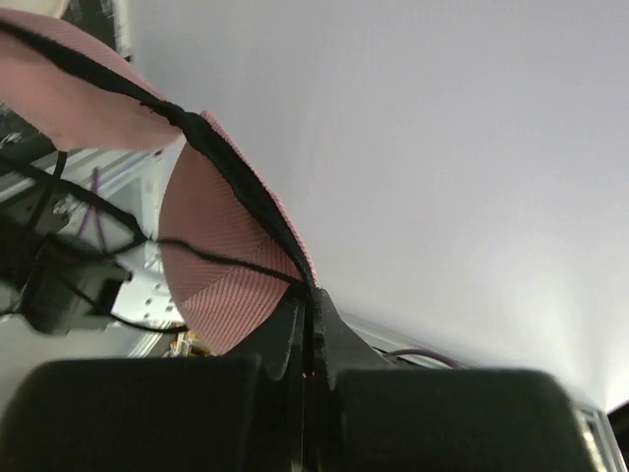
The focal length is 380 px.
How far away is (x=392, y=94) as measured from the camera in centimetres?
48.9

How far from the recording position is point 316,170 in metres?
0.59

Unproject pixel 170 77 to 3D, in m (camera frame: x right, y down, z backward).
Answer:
(-0.219, -0.244, -0.572)

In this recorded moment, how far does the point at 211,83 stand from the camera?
558 mm

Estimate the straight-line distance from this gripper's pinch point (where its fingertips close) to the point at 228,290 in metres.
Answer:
0.04

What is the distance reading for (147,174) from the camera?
644 mm

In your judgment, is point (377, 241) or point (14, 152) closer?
point (14, 152)

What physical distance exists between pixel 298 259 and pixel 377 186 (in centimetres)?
45.4

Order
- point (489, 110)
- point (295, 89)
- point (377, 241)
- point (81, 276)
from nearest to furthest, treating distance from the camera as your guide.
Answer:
point (81, 276)
point (489, 110)
point (295, 89)
point (377, 241)

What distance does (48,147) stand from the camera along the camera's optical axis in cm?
43.7

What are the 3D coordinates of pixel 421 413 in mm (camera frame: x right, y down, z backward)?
(9, 14, -32)

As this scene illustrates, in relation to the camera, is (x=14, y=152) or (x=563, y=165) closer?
(x=14, y=152)

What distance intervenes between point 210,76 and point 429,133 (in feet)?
1.05

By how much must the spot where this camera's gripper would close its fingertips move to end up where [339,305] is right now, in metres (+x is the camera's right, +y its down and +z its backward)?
(0.048, 0.108, -0.596)

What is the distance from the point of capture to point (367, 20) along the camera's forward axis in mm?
449

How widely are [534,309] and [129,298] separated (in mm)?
583

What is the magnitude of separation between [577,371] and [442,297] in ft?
0.88

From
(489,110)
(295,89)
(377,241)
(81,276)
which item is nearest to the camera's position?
(81,276)

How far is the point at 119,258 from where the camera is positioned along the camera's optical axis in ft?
1.27

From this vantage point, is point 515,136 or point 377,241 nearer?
point 515,136

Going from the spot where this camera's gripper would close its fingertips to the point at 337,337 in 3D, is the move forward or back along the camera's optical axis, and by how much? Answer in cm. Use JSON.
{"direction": "back", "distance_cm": 6.1}

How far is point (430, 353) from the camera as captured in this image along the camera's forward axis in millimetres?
727

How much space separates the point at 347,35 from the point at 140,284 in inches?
14.83

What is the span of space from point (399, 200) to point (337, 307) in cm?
27.6

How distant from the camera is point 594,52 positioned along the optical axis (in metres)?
0.40

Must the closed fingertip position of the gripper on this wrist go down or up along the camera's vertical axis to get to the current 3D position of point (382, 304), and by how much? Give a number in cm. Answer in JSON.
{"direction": "down", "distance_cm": 10.0}

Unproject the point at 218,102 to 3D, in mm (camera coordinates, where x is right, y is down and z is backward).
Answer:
(-147, -206, -575)
